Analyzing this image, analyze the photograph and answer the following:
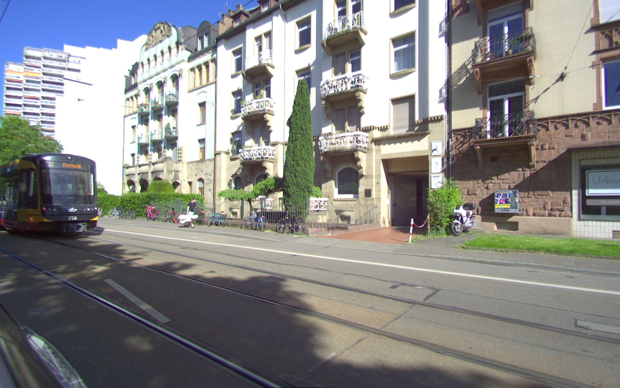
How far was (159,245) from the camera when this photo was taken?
37.5 feet

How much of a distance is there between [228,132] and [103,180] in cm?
1554

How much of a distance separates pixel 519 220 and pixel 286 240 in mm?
10547

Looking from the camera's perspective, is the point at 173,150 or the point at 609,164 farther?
the point at 173,150

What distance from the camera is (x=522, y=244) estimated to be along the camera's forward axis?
10016mm

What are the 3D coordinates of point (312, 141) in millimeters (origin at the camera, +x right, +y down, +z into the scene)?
(348, -2509, 16320)

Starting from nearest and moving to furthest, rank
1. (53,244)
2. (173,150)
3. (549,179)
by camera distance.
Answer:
(53,244) < (549,179) < (173,150)

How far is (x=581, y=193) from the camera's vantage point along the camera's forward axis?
43.5ft

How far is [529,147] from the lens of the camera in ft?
46.0

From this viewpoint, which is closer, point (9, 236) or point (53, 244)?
point (53, 244)

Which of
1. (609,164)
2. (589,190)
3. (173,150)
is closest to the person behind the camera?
(589,190)

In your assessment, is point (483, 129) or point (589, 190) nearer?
point (589, 190)

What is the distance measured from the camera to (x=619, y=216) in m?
12.5

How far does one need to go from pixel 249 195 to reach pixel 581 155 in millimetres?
16954

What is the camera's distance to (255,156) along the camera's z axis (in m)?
25.6

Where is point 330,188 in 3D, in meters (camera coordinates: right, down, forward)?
(1.61, -0.32, 20.78)

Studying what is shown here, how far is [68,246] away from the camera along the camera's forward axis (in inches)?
423

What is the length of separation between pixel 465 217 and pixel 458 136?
4.49 m

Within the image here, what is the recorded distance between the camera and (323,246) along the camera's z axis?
470 inches

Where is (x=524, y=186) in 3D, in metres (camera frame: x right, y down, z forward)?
(9.91, -0.30, 14.54)

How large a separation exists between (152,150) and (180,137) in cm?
412

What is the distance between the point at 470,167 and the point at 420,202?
28.5ft

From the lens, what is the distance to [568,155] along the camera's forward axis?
13.6 m
